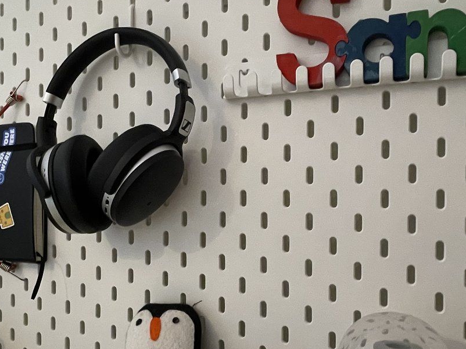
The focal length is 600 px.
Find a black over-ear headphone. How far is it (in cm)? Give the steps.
Pixel: (119, 163)
Opposite edges: (79, 233), (151, 33)
Size in the image = sqrt((151 - 79)**2 + (233 - 33)**2) = 213 px
Physical size ~ 17.7 cm
Depth = focal length * physical size / size in the image = 600 * 17.7 / 213 = 49.9 cm
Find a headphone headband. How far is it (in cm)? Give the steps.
Pixel: (98, 50)
Opposite edges: (48, 89), (186, 70)
Size in the image = sqrt((186 - 48)**2 + (89 - 70)**2) = 139 px
Physical size ~ 12.7 cm
Depth = focal length * physical size / size in the image = 600 * 12.7 / 139 = 54.8 cm
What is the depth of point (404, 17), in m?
0.444
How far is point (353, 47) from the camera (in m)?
0.458
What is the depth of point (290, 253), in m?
0.496
